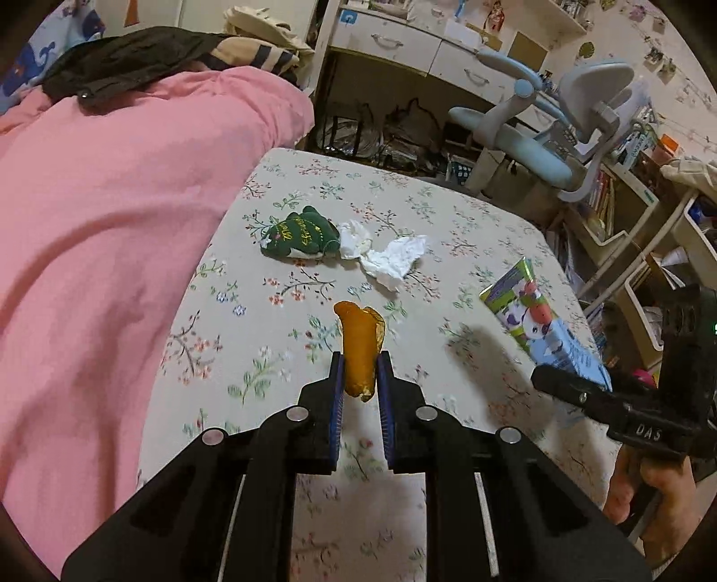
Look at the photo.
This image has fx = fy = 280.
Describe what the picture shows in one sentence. A gripper holds something orange and peel-like over a flowery white surface with a crumpled tissue, a green item and a colourful packet on it, beside pink bedding and with a desk and a blue-grey chair behind.
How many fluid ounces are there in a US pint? There are 16 US fluid ounces in a US pint.
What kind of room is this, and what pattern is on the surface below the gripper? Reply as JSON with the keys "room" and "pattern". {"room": "bedroom", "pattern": "floral"}
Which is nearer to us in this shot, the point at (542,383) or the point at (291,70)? point at (542,383)
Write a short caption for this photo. A black gripper holds a piece of orange peel above a floral-patterned surface in a bedroom.
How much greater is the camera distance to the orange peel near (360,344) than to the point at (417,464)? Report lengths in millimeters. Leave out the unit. 54
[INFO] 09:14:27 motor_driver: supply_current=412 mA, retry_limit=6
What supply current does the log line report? 412 mA
